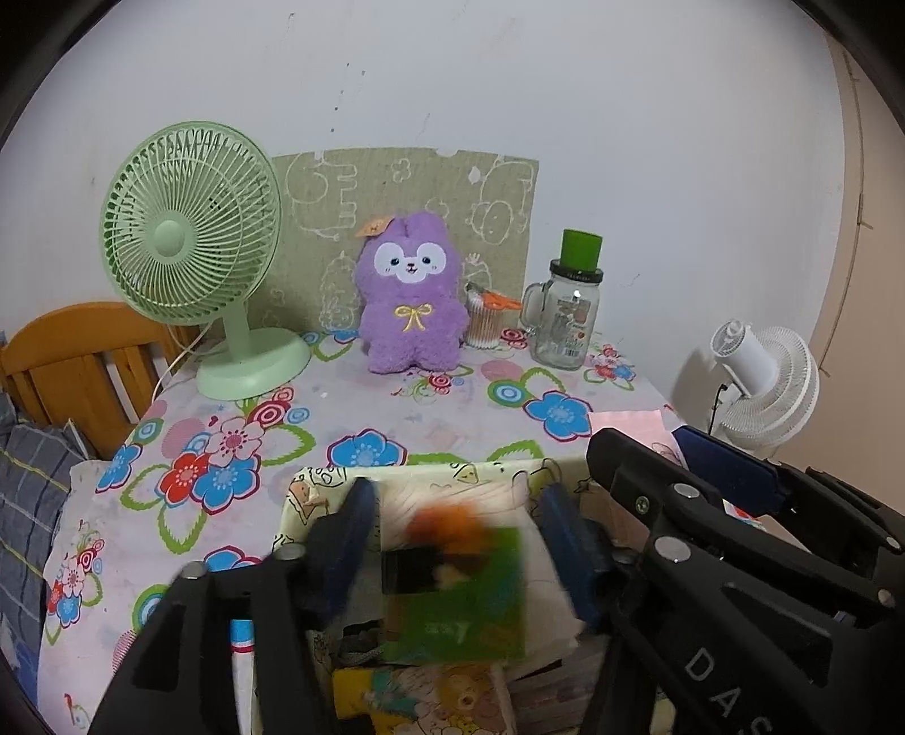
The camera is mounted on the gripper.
To make the purple plush toy bump the green desk fan by a sideways shove, should the shove go rightward or leftward, as the camera sees it? Leftward
If this photo were flipped top-to-bottom, on which side would the green desk fan appear, right or left? Left
If a point cloud filter discards everything beyond a cutoff distance, which of the green desk fan or the purple plush toy could survive while the other is cut? The green desk fan
To make 'the purple plush toy is ___ the camera than the green desk fan' true, which would you put in the blank, closer to or farther from? Farther from
